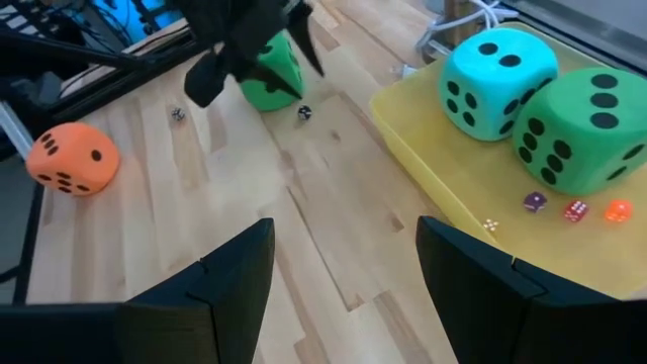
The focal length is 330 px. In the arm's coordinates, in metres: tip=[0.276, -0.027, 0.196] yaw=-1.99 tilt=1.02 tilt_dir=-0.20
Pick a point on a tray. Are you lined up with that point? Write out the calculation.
Tray: at (558, 239)
Spot straight below the gripper: (419, 346)
Error right in the picture ≈ 0.131 m
Error up in the picture ≈ 0.078 m
Picture right, in the arm's axes = (cos(yaw), sin(yaw)) = (cos(-1.99), sin(-1.99)) = (-0.407, -0.913)
Picture up, in the arm's axes = (-sin(yaw), cos(yaw)) = (0.913, -0.407)
Move = error right × picture right + error up × picture up = 0.131 × (-0.407, -0.913) + 0.078 × (0.913, -0.407) = (0.018, -0.151) m
New position = tip + move = (0.276, -0.027) + (0.018, -0.151) = (0.294, -0.178) m
Length of the move = √(0.018² + (-0.151)²) = 0.152 m
Lined up (within 0.02 m)? 0.152 ≥ 0.02, so no
